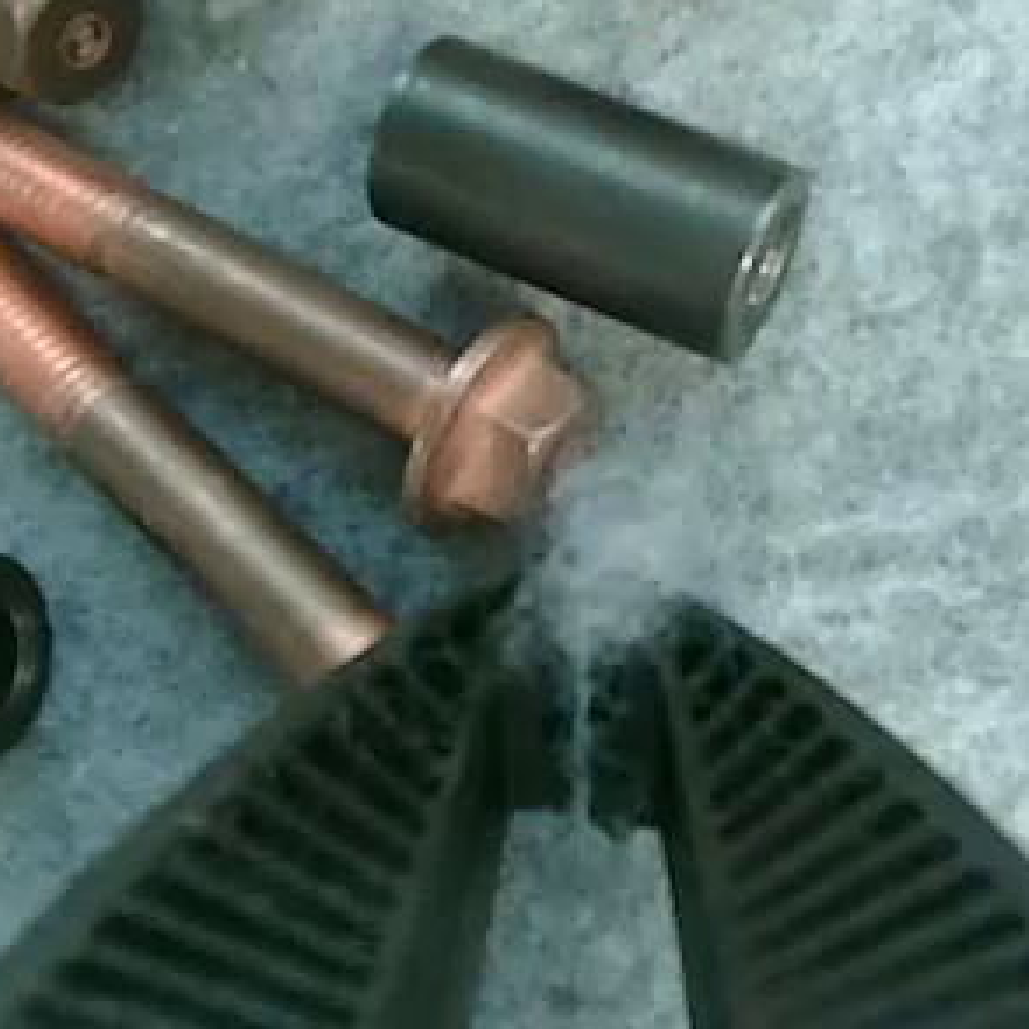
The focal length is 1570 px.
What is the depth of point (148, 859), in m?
0.090
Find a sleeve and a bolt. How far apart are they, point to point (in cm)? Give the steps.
Sleeve: pixel (589, 197), depth: about 12.4 cm
Bolt: pixel (239, 278), depth: about 13.7 cm
Difference in the image plane: about 3.2 cm
Depth difference = 13.7 - 12.4 = 1.3 cm
Straight-line distance = sqrt(difference in the image plane^2 + depth difference^2) = sqrt(3.2^2 + 1.3^2) = 3.5 cm
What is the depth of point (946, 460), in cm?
13.6
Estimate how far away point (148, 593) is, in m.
0.145
